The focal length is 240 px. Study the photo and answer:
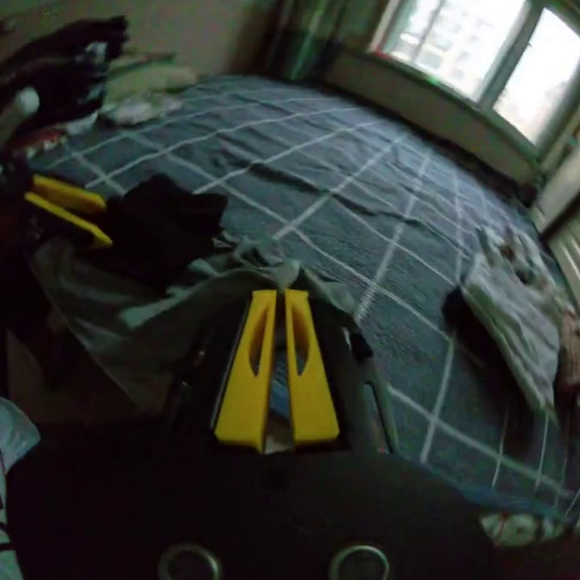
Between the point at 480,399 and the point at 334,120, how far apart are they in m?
1.602

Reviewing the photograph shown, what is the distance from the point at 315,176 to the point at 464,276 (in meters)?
0.614

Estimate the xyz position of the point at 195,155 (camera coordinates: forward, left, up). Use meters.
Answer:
(0.678, 0.306, 0.437)

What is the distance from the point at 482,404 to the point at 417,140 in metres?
2.091

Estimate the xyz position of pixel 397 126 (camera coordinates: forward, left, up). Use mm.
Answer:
(1751, -961, 1480)

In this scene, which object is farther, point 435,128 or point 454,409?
point 435,128

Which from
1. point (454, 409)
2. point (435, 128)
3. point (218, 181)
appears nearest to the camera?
point (454, 409)

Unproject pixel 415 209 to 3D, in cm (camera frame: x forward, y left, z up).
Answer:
(85.9, -50.2, 32.5)

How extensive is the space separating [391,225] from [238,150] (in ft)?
1.917

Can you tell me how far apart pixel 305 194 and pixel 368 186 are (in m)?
0.326

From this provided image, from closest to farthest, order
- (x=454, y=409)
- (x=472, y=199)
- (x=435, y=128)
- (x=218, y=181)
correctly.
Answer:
(x=454, y=409) → (x=218, y=181) → (x=472, y=199) → (x=435, y=128)

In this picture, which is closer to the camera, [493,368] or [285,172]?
[493,368]

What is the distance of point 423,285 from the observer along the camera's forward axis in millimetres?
602

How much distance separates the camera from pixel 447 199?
1.044 meters

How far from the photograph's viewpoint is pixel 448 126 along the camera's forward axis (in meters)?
1.719

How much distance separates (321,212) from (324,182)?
0.571 feet

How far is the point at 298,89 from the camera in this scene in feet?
5.643

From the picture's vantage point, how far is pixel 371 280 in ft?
1.836

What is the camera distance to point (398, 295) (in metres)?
0.556

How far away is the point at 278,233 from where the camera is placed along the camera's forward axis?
0.565 metres

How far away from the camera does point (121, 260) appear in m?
0.383

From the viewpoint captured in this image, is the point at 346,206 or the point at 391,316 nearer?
the point at 391,316

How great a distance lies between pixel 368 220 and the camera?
2.341ft
